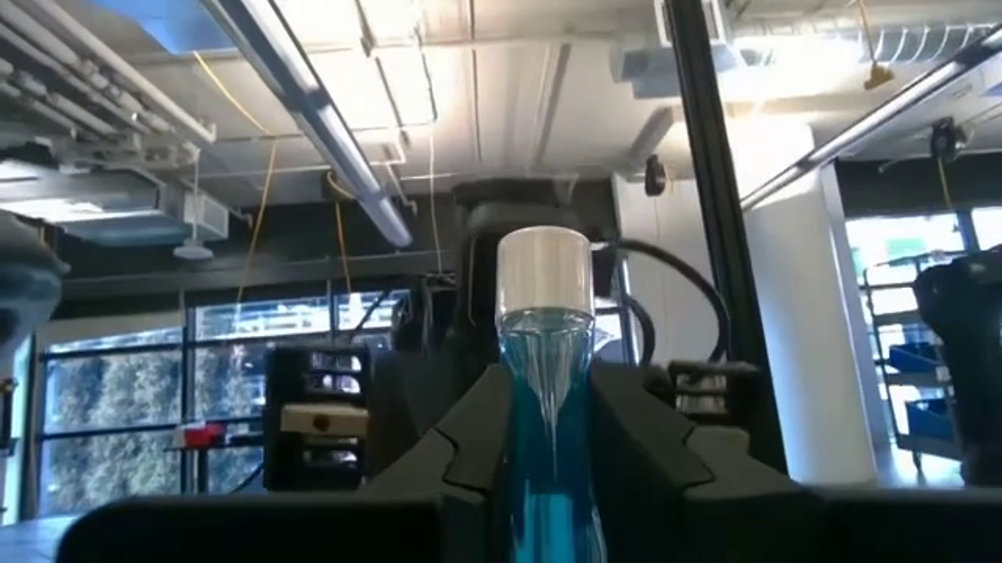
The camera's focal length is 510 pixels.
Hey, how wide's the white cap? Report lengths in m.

about 0.018 m

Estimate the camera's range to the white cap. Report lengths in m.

about 0.098 m

